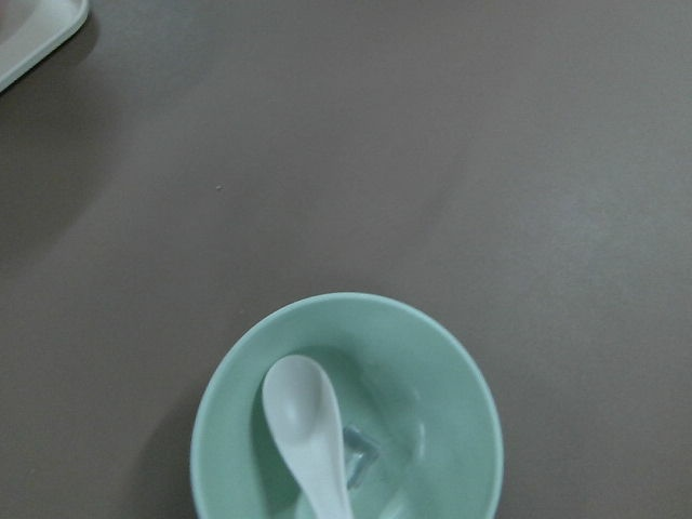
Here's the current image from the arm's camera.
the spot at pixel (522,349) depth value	29.6 cm
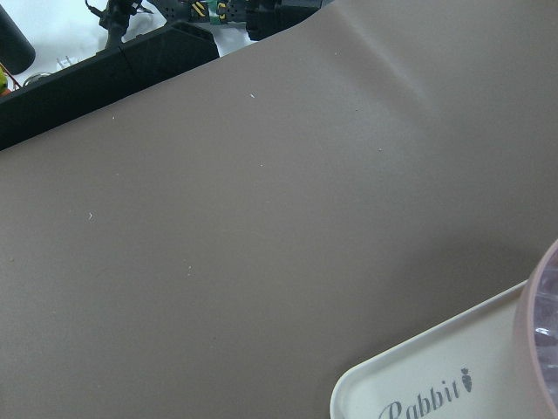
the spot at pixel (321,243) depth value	38.4 cm
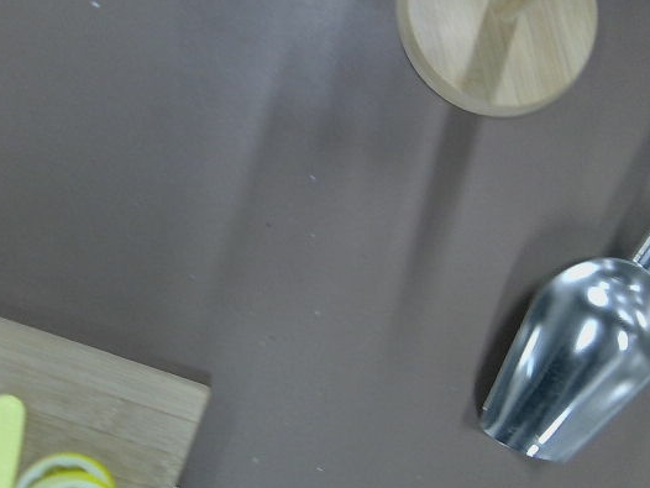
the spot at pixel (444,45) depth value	39.4 cm
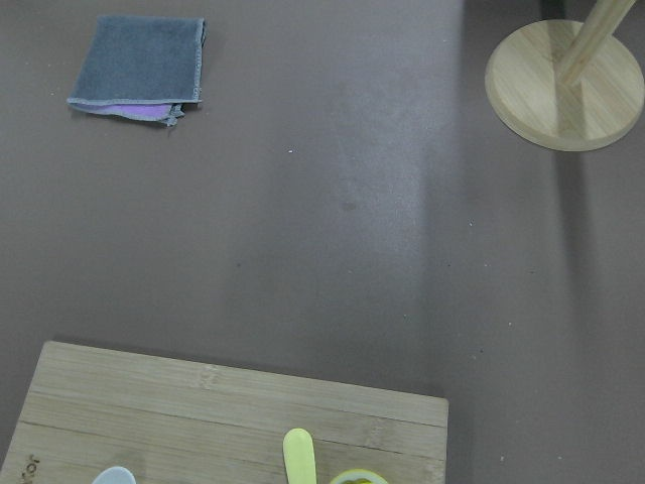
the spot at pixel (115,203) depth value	44.3 cm
